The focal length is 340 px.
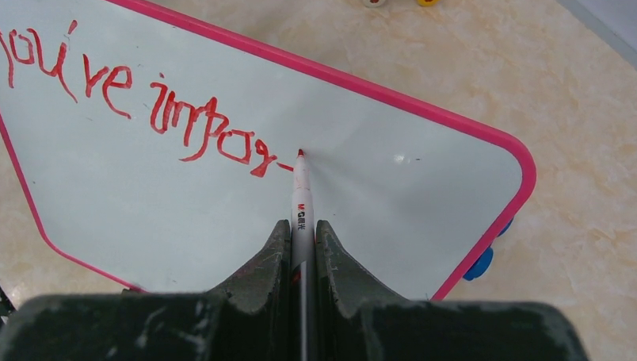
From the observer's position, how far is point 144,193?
0.26 meters

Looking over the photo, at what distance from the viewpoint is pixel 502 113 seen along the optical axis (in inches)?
15.44

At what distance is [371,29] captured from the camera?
0.41 m

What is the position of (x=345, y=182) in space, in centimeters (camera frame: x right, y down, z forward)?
(1.5, 0.1, 19.5)

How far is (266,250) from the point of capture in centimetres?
10.5

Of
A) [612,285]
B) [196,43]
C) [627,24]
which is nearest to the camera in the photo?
[196,43]

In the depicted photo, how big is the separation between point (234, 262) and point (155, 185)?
0.271 ft

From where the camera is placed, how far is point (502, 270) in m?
0.36

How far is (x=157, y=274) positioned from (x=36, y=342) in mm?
317

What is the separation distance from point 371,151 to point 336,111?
1.12 inches

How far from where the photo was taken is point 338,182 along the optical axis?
0.20m

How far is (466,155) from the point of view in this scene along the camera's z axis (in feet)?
0.55

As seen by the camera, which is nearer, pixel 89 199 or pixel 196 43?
pixel 196 43

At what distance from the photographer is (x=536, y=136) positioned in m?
0.39

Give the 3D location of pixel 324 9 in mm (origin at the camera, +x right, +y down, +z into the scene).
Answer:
(7, -209, 419)

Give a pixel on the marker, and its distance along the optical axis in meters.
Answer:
(302, 196), 0.151 meters

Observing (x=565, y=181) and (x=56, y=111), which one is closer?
(x=56, y=111)

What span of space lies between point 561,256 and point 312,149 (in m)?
0.33
